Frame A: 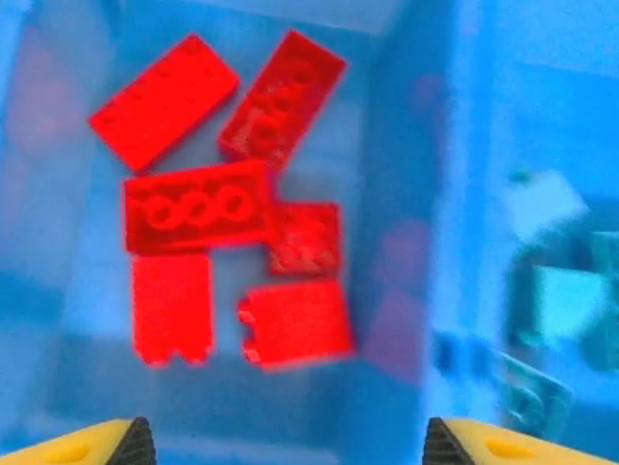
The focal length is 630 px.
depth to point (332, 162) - 12 in
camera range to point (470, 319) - 7 in
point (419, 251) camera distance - 8 in
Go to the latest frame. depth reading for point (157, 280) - 10 in
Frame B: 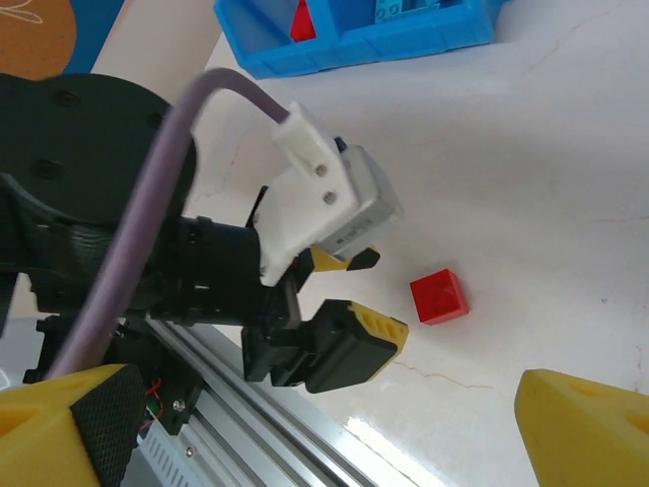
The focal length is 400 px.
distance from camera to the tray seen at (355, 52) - 15 in
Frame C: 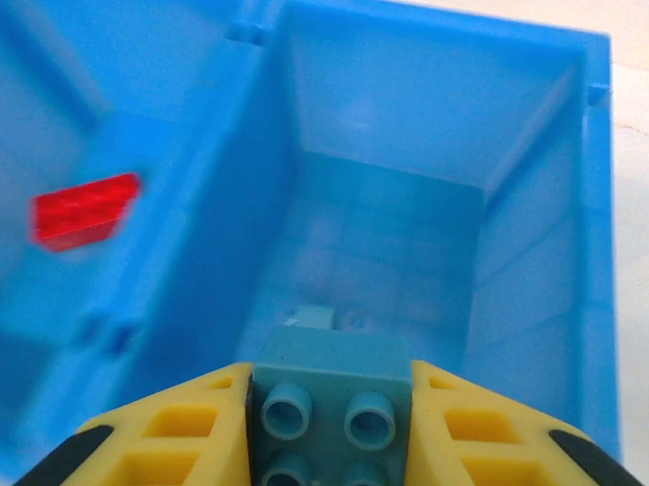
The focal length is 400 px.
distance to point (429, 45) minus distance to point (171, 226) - 2 in
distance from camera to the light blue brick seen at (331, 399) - 3 in
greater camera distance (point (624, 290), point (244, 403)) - Point (624, 290)
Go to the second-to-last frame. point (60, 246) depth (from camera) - 5 in
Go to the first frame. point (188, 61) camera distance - 11 in
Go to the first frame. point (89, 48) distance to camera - 10 in
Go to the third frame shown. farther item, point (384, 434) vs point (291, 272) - Point (291, 272)
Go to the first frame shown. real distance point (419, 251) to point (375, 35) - 6 in
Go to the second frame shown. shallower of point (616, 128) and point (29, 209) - Point (29, 209)
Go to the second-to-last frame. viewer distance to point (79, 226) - 5 in
